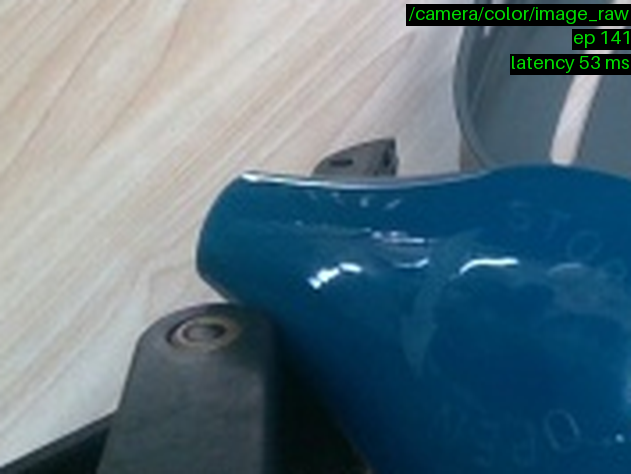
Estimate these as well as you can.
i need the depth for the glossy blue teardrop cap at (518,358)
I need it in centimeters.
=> Around 7.1 cm.
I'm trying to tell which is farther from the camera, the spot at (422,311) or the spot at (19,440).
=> The spot at (19,440).
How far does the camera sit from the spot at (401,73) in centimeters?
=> Around 23.2 cm.
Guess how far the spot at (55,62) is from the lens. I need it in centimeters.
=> Around 25.8 cm.
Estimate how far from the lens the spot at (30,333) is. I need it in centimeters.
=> Around 23.3 cm.
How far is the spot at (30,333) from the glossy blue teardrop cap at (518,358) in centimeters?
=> Around 18.8 cm.
